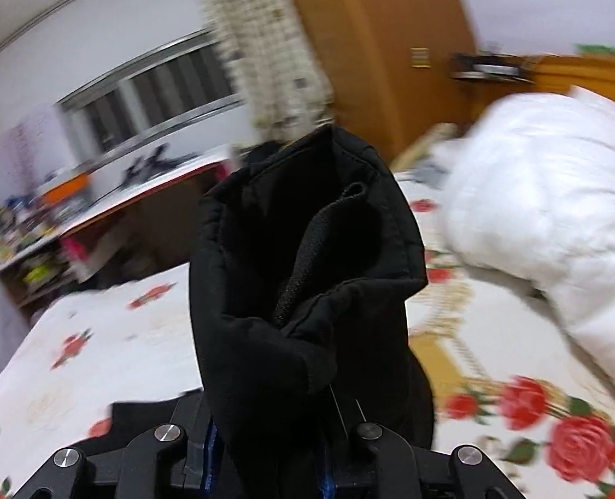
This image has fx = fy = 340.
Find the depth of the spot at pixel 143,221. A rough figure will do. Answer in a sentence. In this image, the depth of the spot at pixel 143,221 is roughly 157 cm.
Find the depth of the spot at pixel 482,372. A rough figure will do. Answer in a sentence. In this image, the depth of the spot at pixel 482,372 is roughly 45 cm.
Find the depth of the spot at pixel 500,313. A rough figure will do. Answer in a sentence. In this image, the depth of the spot at pixel 500,313 is roughly 55 cm.
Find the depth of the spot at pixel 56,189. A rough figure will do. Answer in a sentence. In this image, the depth of the spot at pixel 56,189 is roughly 152 cm.
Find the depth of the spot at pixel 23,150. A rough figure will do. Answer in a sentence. In this image, the depth of the spot at pixel 23,150 is roughly 148 cm.
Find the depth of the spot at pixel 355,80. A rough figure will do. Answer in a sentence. In this image, the depth of the spot at pixel 355,80 is roughly 132 cm.
